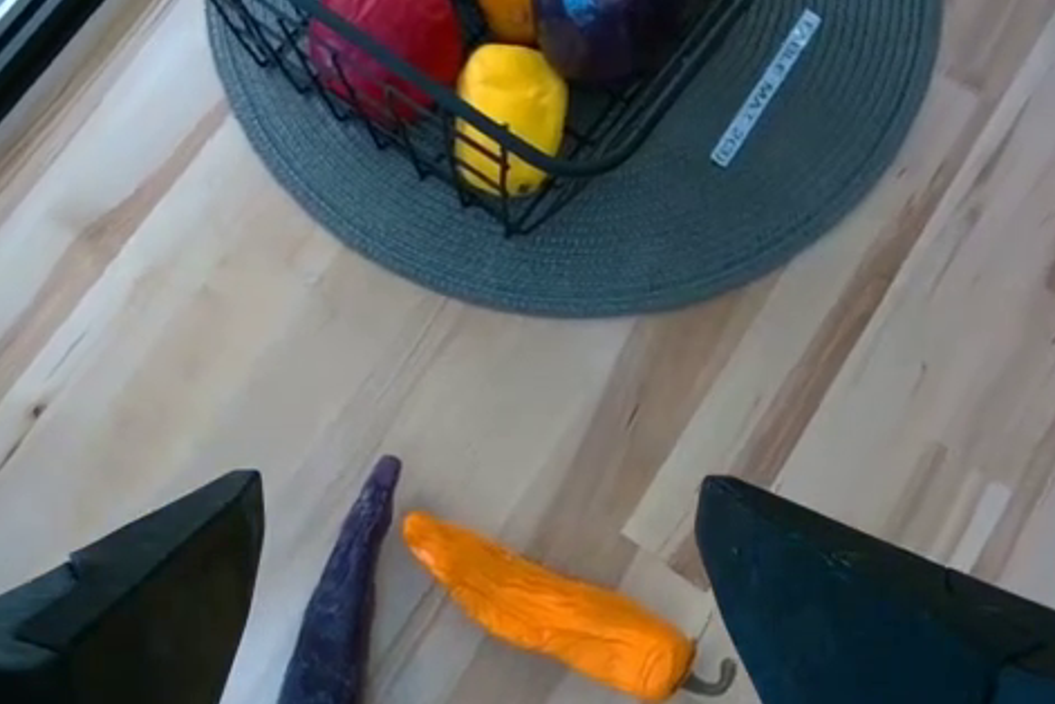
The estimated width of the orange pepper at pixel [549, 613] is 32 mm.
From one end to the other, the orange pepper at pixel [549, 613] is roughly 145 mm.
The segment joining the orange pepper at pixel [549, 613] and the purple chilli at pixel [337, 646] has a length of 85 mm.
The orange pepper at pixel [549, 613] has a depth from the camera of 285 mm.
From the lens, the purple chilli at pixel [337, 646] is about 286 mm away.
